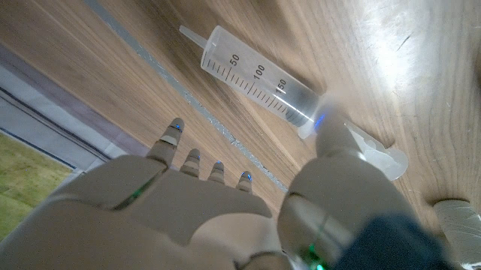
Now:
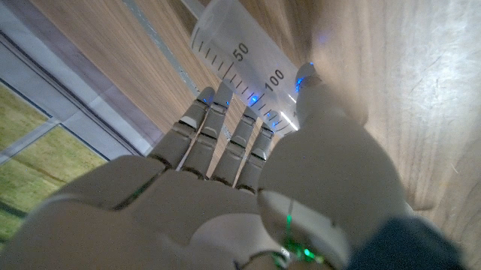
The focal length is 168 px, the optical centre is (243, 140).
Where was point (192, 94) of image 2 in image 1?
[196, 111]
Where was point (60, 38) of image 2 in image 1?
[75, 102]
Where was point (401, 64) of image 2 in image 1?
[334, 34]
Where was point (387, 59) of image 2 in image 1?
[325, 34]
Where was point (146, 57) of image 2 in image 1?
[156, 92]
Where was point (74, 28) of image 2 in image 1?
[89, 89]
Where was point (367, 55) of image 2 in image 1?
[313, 36]
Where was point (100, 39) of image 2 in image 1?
[114, 91]
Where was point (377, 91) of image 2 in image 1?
[328, 57]
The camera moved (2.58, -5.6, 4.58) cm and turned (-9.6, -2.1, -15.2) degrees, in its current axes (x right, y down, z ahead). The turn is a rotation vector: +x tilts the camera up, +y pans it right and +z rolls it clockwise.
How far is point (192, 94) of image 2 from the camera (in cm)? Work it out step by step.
In image 1: (196, 111)
Lens distortion: small
Without the rotation = (196, 111) rotated by (9.6, 2.1, 15.2) degrees = (214, 70)
Shift in y = 70 − 94 = -24 px
Pixels from centre = 70 − 140 = -70 px
Depth = (focal length × move down − pixels from centre × move ahead) / shift = (168 × (-5.6) − (-70) × 4.58) / (-24) = (-940.8 − (-320.6)) / (-24) = -620.2 / (-24) = 25.8 cm
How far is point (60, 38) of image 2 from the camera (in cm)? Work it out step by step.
In image 1: (75, 102)
Lens distortion: small, but non-square pixels can throw off triangulation
Depth ≈ 31.9 cm
